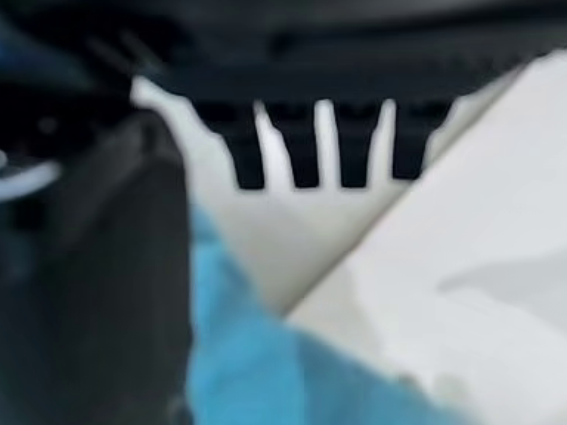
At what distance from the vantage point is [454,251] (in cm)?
35.0

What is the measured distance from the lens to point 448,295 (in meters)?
0.33

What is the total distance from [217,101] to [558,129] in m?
0.39

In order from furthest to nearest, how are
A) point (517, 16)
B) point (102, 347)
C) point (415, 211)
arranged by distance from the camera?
point (415, 211), point (102, 347), point (517, 16)

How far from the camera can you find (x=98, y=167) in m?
0.07

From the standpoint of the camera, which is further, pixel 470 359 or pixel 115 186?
pixel 470 359

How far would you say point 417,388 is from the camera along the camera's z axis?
0.29m

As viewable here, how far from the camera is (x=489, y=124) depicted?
0.43 meters

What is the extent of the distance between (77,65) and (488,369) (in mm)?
280

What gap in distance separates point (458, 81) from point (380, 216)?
37.4 centimetres

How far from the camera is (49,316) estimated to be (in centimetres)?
7.4

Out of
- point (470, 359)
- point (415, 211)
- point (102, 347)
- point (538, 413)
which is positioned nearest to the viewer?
point (102, 347)

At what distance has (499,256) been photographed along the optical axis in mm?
316

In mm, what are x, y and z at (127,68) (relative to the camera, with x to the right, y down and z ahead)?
(-23, -21, 69)

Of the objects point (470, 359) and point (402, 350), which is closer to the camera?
point (470, 359)

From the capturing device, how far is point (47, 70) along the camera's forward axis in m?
0.07

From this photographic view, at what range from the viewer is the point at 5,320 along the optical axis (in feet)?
0.24

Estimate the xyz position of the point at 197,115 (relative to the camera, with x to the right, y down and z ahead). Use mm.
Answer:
(-17, -20, 92)

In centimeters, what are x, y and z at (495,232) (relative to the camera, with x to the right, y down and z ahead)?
(16.8, 1.6, 33.4)

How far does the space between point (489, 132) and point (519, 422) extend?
0.29 m

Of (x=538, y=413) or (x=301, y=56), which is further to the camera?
(x=538, y=413)

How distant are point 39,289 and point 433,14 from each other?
0.225 ft

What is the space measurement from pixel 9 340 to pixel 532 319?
0.28m
